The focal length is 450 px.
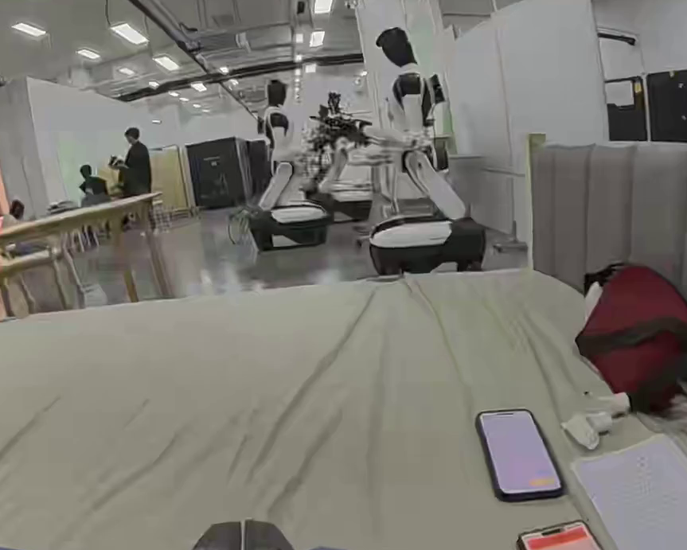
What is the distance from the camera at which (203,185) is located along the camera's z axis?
7915mm

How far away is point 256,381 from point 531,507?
47.0cm

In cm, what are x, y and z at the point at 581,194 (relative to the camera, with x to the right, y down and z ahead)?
(53.9, -18.9, 93.9)

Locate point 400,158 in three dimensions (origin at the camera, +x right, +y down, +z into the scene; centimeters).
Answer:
(36.2, -70.4, 271.5)

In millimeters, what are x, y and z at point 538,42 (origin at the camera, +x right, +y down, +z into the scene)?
(1333, -1523, 2616)

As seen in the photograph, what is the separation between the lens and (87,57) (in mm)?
7079

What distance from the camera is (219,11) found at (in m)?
8.08

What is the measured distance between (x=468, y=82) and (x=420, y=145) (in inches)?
61.23

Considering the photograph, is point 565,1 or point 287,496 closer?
point 287,496

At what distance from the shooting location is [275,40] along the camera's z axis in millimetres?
8142

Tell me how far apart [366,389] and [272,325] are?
0.36 metres

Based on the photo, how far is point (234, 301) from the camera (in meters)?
1.20

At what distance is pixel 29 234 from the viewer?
1.85 metres

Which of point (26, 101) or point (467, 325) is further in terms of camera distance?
point (26, 101)

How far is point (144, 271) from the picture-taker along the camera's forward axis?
4107 millimetres

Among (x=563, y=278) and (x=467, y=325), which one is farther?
(x=563, y=278)

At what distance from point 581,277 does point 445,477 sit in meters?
0.69

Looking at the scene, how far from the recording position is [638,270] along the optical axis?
65.9 centimetres

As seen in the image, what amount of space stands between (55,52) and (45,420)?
9047 mm

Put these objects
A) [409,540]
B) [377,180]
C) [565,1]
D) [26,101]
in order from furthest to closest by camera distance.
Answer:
[26,101], [377,180], [565,1], [409,540]

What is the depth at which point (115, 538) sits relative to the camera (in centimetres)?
37.0

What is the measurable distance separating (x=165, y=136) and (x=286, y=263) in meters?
5.54

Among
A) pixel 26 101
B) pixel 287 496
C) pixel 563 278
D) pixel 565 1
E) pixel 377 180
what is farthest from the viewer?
pixel 26 101
